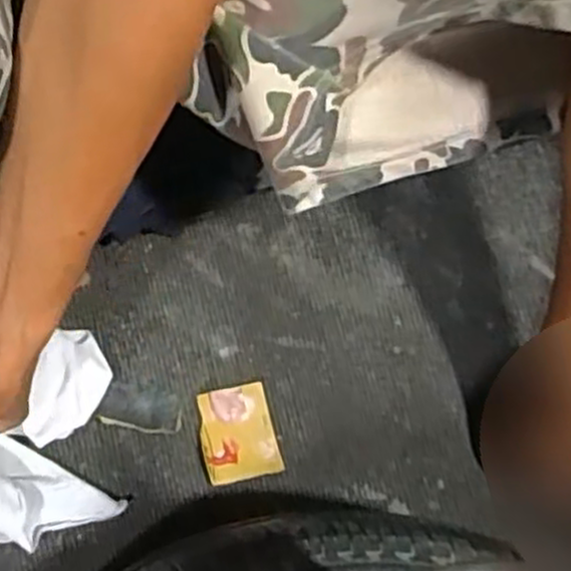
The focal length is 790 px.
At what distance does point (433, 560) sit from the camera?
18.72 inches

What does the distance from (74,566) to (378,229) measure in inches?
14.21

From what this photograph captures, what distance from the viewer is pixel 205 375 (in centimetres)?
61.6

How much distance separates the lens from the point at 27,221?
380 mm

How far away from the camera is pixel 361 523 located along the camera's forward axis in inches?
19.15

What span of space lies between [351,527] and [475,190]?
1.115 feet

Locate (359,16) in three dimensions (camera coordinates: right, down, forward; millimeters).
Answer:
(34, -133, 403)

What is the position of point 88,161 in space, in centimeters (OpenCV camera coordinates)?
(-9.1, -5.7, 35.1)

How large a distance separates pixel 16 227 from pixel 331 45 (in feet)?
0.618

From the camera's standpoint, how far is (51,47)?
13.04 inches

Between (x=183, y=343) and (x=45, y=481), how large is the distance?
0.150 metres

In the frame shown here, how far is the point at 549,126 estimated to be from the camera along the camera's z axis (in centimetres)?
54.5

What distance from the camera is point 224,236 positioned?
0.655 metres

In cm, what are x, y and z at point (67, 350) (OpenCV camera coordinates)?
(-16.1, 4.8, 56.0)

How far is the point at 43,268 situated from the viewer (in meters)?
0.396

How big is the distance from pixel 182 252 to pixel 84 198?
10.74 inches

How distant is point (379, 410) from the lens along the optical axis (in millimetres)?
643
